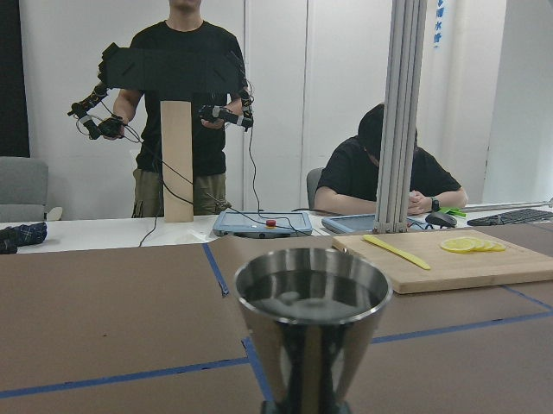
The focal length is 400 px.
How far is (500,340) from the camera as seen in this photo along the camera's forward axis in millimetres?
442

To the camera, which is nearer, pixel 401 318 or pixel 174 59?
pixel 401 318

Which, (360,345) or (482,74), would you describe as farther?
(482,74)

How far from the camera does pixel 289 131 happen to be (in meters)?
2.756

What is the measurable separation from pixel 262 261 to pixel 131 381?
8.50 inches

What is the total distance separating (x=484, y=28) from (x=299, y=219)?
6.552 feet

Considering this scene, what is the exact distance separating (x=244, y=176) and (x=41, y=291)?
2.217 metres

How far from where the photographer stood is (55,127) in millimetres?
2311

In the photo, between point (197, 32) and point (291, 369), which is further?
point (197, 32)

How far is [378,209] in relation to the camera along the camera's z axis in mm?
850

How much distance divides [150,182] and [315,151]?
1.451 meters

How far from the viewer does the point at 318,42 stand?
268.8 centimetres

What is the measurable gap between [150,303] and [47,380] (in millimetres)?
168

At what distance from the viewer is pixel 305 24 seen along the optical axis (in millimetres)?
2637

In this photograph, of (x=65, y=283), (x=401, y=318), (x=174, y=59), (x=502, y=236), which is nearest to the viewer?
(x=401, y=318)

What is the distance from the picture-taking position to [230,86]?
1305 mm

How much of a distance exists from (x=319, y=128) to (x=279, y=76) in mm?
452

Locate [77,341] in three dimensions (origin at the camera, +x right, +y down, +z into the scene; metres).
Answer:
(-0.207, 0.138, 0.416)

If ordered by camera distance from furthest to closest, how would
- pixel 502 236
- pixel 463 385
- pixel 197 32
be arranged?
pixel 197 32 > pixel 502 236 > pixel 463 385

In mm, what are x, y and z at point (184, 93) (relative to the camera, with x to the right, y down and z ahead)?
(-293, -367, 1273)

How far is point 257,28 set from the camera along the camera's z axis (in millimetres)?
2542

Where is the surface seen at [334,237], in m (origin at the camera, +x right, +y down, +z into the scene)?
(0.110, 0.054, 0.763)

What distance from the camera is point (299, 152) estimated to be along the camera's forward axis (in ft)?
9.215
